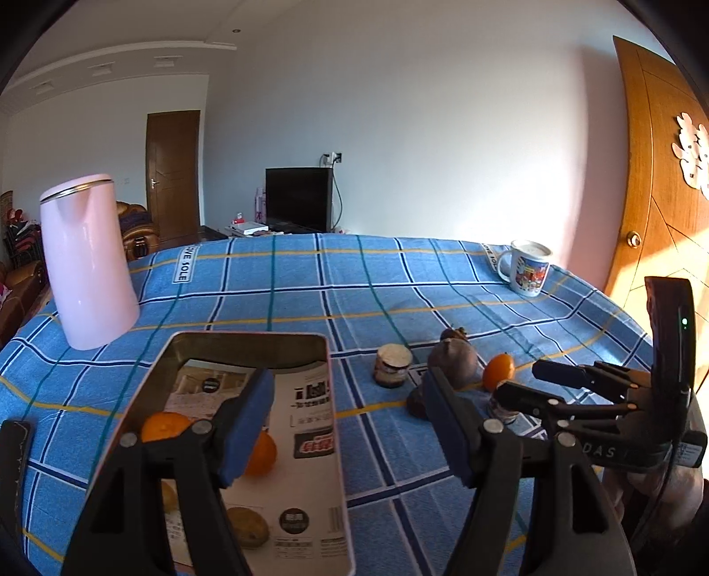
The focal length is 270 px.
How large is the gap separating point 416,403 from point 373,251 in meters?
0.326

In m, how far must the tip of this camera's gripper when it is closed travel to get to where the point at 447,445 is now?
0.063

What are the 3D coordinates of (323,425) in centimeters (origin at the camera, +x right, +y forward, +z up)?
(-1.8, 19.4, -9.4)

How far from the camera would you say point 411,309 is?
15.04 inches

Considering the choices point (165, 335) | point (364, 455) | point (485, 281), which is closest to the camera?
point (364, 455)

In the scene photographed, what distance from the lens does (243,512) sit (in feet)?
0.373

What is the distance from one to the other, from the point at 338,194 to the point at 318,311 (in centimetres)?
152.8

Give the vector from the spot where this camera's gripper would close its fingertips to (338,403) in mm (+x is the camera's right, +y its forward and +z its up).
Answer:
(-7, 92, -51)

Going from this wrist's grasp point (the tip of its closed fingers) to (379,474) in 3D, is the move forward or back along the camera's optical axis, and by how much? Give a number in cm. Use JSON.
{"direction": "forward", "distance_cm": 3.0}

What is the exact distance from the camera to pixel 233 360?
0.242 meters

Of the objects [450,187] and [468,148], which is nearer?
[468,148]

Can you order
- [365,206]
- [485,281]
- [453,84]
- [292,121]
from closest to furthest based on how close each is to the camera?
[485,281] < [453,84] < [365,206] < [292,121]

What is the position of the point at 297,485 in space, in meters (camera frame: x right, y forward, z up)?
(-0.033, 0.148, -0.120)

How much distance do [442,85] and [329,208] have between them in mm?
1011

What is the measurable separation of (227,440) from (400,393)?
192 mm

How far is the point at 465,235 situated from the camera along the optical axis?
1.235 m

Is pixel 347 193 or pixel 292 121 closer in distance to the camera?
pixel 347 193

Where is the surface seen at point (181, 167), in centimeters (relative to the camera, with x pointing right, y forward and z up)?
(-252.3, 317.9, 206.2)

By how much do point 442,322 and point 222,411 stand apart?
1.065ft

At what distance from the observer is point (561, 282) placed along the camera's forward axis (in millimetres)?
447

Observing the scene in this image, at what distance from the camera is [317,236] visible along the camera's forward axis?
1.570 feet

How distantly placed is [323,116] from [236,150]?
151.3 cm

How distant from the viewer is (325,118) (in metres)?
1.584

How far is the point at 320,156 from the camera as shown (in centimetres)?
173.6

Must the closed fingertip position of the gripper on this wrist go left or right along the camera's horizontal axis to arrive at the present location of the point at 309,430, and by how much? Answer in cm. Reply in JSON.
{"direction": "left", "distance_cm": 2.9}

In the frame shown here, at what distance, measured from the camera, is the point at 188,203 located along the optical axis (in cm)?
351.7

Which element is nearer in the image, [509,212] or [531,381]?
[531,381]
